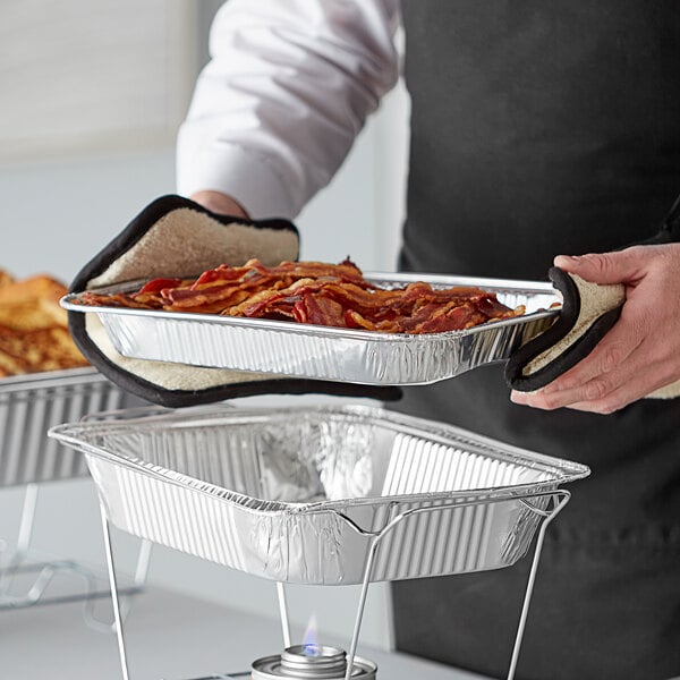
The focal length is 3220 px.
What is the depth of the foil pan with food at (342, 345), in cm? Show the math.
Endpoints: (61, 304), (558, 308)
Physical size: about 36.3 cm
Size in pixels = sqrt((558 - 61)^2 + (308 - 304)^2) = 497 px
Distance = focal length * physical size / size in pixels = 3220 * 36.3 / 497 = 235.2 cm
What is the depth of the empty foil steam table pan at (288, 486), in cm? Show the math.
Endpoints: (91, 473), (590, 473)
Physical size: about 36.2 cm
Size in pixels = 590 - 91 = 499 px
Distance = focal length * physical size / size in pixels = 3220 * 36.2 / 499 = 233.6 cm
